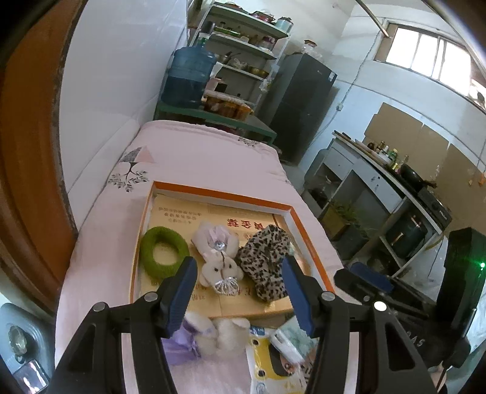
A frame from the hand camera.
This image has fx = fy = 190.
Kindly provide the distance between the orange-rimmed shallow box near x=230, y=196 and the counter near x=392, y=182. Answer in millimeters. 1191
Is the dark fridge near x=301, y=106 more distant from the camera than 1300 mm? Yes.
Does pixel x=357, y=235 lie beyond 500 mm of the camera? Yes.
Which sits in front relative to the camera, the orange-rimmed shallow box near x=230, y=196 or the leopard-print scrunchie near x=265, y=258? leopard-print scrunchie
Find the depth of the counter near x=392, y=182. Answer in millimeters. 933
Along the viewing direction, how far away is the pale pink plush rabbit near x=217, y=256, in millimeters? 234
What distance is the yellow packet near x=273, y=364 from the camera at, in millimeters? 158
